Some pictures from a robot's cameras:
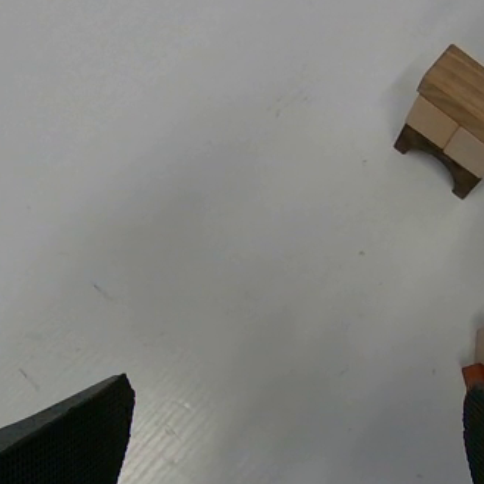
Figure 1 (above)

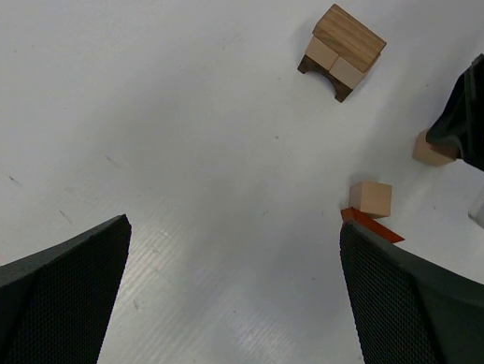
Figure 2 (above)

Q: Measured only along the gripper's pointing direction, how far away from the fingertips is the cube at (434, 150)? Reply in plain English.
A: The forward distance from the fingertips along the gripper's axis to the cube at (434, 150) is 0.171 metres.
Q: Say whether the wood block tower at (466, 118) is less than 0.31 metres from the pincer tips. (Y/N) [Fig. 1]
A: Y
